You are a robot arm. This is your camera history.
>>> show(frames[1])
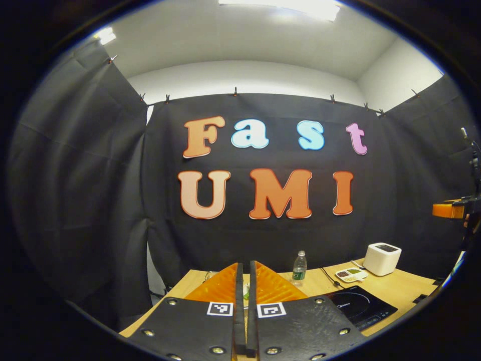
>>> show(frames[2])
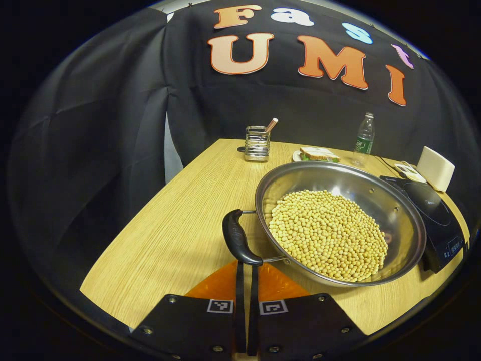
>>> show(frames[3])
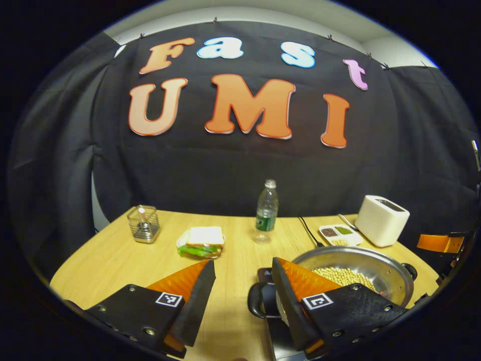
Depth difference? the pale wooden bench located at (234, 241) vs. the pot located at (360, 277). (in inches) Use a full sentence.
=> The pale wooden bench located at (234, 241) is farther from the camera than the pot located at (360, 277) by 10.2 inches.
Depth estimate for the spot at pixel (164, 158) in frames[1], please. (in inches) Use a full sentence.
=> From the lens, the spot at pixel (164, 158) in frames[1] is about 39.1 inches away.
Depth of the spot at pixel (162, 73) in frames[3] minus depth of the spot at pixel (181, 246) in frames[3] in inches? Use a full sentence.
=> Compared with the spot at pixel (181, 246) in frames[3], the spot at pixel (162, 73) in frames[3] is farther from the lens by 6.7 inches.
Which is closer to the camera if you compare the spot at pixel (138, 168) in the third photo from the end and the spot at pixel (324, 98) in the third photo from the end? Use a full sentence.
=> Looking at the spot at pixel (138, 168) in the third photo from the end and the spot at pixel (324, 98) in the third photo from the end, what sits nearer the lens is the spot at pixel (138, 168) in the third photo from the end.
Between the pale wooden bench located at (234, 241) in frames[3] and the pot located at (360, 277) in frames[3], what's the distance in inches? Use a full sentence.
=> Taking depth into account, the pale wooden bench located at (234, 241) in frames[3] and the pot located at (360, 277) in frames[3] are 15.3 inches apart.
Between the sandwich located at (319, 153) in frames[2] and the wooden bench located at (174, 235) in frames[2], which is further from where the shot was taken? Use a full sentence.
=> Measured from the camera, the farther of the wooden bench located at (174, 235) in frames[2] and the sandwich located at (319, 153) in frames[2] is the sandwich.
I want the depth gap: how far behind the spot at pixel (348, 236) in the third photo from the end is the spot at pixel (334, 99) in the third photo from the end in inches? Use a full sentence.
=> The distance from the camera to the spot at pixel (334, 99) in the third photo from the end minus the distance to the spot at pixel (348, 236) in the third photo from the end comes out to 7.0 inches.
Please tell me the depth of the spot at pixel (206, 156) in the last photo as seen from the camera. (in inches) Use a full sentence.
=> From the lens, the spot at pixel (206, 156) in the last photo is about 25.3 inches away.
